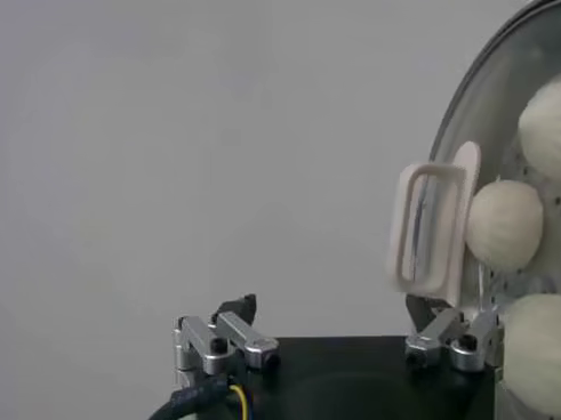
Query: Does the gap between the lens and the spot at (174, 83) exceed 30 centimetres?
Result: Yes.
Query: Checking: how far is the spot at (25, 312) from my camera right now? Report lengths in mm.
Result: 593 millimetres or so.
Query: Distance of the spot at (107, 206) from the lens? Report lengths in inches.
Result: About 22.9 inches.
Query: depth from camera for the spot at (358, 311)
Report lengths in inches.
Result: That's 22.2 inches.
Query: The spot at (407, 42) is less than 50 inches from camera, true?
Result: Yes.
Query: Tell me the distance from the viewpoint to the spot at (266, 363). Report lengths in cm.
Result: The spot at (266, 363) sits about 15.7 centimetres away.
